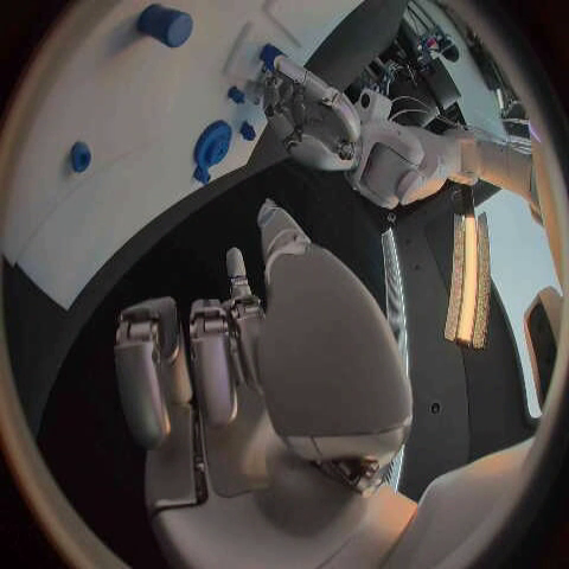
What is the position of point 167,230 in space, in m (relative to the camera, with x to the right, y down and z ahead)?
(-0.213, -0.082, 0.253)

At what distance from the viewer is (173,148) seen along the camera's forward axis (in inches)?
5.09

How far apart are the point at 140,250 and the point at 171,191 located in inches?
4.05

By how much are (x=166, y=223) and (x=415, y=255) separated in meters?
2.326

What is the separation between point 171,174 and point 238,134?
0.130 meters

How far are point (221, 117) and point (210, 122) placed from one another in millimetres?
17

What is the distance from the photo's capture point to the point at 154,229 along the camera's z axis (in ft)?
0.693

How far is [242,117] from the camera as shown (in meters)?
0.189

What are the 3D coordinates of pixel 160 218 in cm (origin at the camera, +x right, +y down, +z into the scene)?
(-19.7, -8.7, 21.2)

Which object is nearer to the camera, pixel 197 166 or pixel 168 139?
pixel 168 139

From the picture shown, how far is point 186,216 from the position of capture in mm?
286

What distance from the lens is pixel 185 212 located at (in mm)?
274

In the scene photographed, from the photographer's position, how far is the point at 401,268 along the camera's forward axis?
65.11 inches

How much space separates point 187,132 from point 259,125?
0.545 ft

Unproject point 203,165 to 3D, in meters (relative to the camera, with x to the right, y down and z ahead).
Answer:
(-0.107, -0.133, 0.185)

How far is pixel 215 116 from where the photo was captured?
0.146 metres

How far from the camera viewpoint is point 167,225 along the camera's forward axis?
242 mm

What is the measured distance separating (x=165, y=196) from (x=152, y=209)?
2.3 cm

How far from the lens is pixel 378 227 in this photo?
2.198 meters
